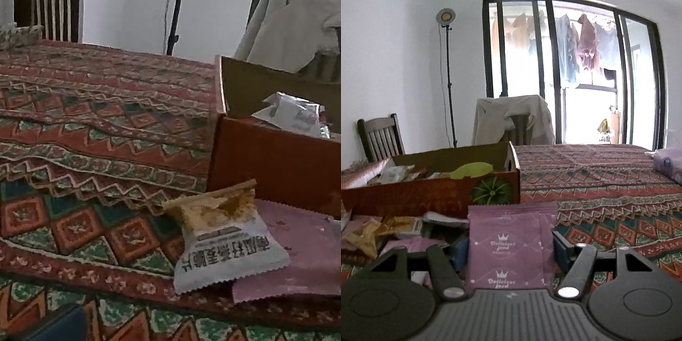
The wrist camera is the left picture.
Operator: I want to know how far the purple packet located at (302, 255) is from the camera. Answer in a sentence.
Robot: The range from the camera to the purple packet located at (302, 255) is 9.0 inches.
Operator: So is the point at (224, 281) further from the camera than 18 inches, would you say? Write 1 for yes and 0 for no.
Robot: 0
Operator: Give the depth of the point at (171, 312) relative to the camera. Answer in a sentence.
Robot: Seen from the camera, the point at (171, 312) lies at a depth of 8.3 inches.
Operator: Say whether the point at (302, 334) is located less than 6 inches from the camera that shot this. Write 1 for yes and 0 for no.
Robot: 0
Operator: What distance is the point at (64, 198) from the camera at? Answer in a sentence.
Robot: The picture puts the point at (64, 198) at a depth of 11.5 inches.
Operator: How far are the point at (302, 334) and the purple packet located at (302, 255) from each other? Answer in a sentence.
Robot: Going straight from the point at (302, 334) to the purple packet located at (302, 255) covers 1.8 inches.
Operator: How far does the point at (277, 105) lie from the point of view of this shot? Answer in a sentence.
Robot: In camera coordinates, the point at (277, 105) has a depth of 14.4 inches.
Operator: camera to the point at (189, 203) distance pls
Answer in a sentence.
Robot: From the lens, the point at (189, 203) is about 10.7 inches away.
